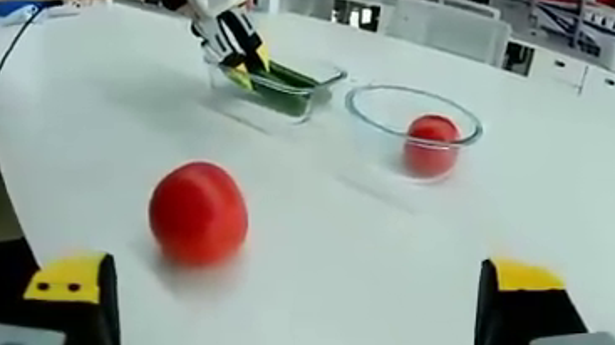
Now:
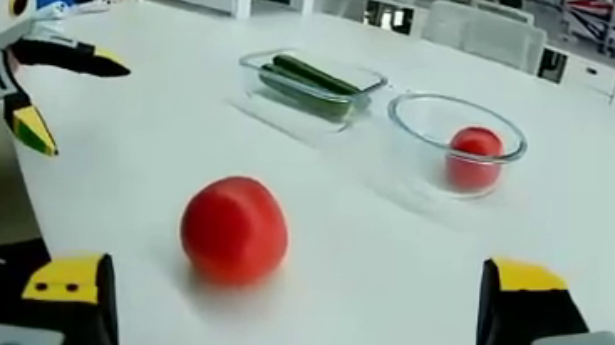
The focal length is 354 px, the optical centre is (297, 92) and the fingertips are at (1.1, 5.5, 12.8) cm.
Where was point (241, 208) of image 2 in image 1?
[204, 192]
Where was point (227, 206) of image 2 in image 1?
[191, 190]
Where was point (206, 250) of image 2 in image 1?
[173, 232]
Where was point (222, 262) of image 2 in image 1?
[187, 243]
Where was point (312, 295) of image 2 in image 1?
[273, 274]
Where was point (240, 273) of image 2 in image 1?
[204, 254]
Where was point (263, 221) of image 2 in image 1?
[225, 204]
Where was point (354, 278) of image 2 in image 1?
[313, 258]
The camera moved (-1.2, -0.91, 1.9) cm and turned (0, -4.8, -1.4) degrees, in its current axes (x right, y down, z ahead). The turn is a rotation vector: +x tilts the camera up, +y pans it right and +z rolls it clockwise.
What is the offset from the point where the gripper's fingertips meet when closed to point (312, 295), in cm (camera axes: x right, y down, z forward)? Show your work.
Match in image 1: (273, 274)
Lens distortion: too large to triangulate
Depth ≈ 22.2 cm
Right of the camera ≈ 1.0 cm
Down from the camera ≈ 14.4 cm
From the fingertips = (right, down, depth) − fingertips = (1.0, 14.4, 22.2) − (1.1, 5.5, 12.8) = (-0.1, 8.9, 9.4) cm
Between the fingers? no
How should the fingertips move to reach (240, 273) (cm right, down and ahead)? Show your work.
Match in image 1: (204, 254)
Lens distortion: too large to triangulate
Depth ≈ 20.2 cm
Right of the camera ≈ -3.7 cm
Down from the camera ≈ 11.5 cm
From the fingertips = (right, down, depth) − fingertips = (-3.7, 11.5, 20.2) − (1.1, 5.5, 12.8) = (-4.8, 6.0, 7.4) cm
Between the fingers? no
